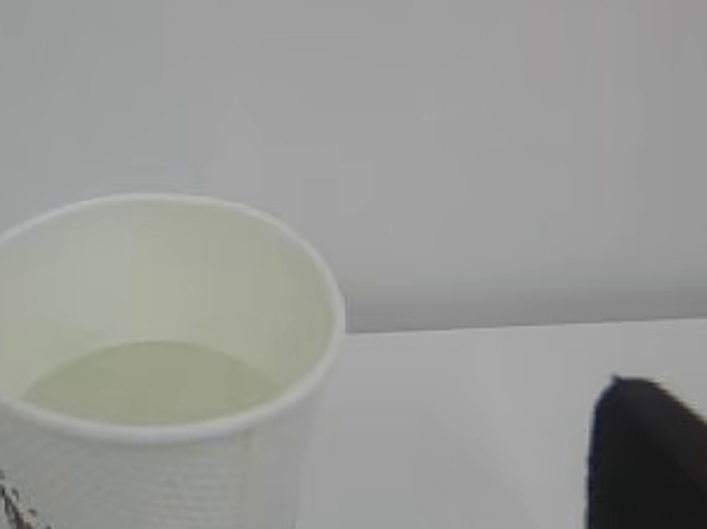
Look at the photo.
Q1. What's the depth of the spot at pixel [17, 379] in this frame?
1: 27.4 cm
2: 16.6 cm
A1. 1

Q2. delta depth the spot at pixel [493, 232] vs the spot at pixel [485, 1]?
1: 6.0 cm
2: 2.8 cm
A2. 1

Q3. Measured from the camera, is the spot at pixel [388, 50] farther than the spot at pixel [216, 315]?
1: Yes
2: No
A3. 1

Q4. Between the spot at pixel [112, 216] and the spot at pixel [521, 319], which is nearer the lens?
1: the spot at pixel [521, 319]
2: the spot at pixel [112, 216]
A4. 2

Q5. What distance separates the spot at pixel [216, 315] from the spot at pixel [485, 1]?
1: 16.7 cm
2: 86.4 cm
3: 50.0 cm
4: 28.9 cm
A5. 1

